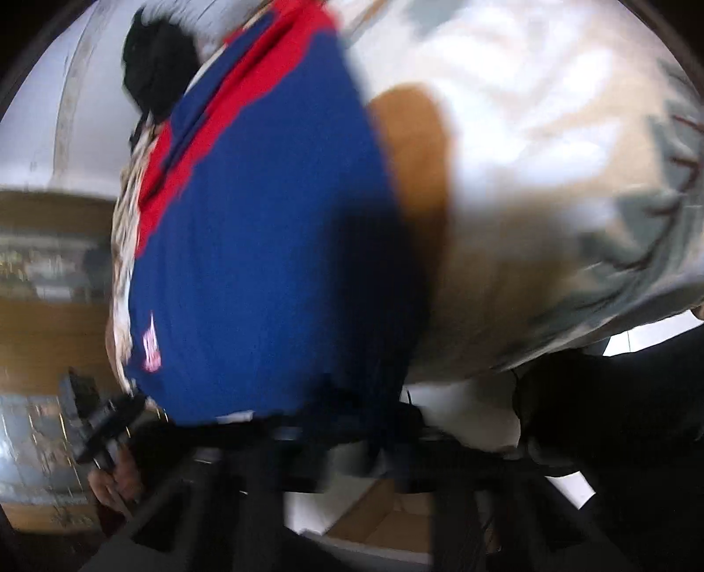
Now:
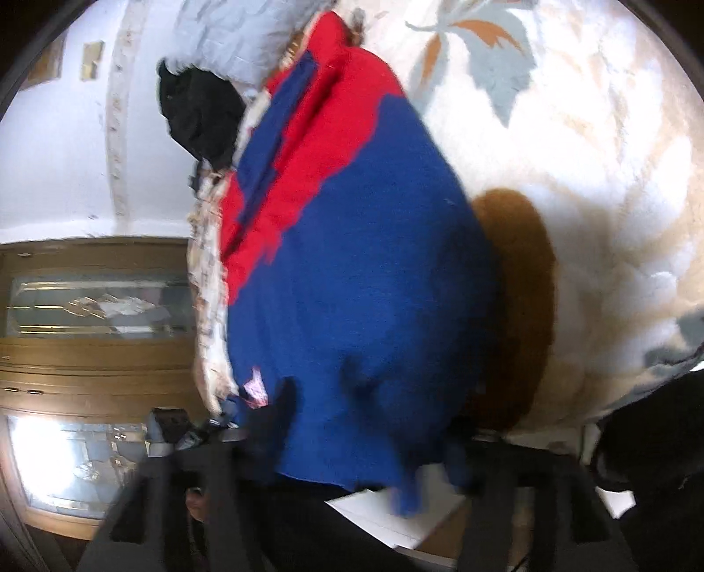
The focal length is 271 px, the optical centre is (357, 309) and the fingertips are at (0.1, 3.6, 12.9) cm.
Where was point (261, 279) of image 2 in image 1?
[168, 221]
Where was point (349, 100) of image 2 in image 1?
[289, 43]
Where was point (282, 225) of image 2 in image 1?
[197, 162]
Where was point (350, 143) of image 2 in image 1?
[276, 77]
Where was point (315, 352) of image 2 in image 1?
[202, 293]
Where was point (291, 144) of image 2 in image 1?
[227, 89]
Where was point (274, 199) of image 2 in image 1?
[197, 141]
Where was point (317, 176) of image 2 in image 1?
[238, 111]
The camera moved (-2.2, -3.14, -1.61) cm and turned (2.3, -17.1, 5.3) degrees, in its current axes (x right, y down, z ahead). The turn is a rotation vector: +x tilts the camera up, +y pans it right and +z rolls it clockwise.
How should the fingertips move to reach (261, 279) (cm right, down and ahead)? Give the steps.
Match in image 1: (168, 221)
Lens distortion: too large to triangulate
Depth ≈ 27.7 cm
Right of the camera ≈ -10.3 cm
Down from the camera ≈ -3.3 cm
Offset = (right, down, depth) - fingertips = (-10.3, -3.3, 27.7) - (0.1, 3.6, 12.9) = (-10.4, -6.9, 14.8) cm
Between the fingers? no
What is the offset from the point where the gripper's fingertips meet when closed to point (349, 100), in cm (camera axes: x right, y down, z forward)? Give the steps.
Match in image 1: (289, 43)
Lens distortion: too large to triangulate
Depth ≈ 15.2 cm
Right of the camera ≈ -0.6 cm
Down from the camera ≈ -15.0 cm
Offset = (right, down, depth) - fingertips = (-0.6, -15.0, 15.2) - (0.1, 3.6, 12.9) = (-0.7, -18.6, 2.3) cm
Between the fingers? no
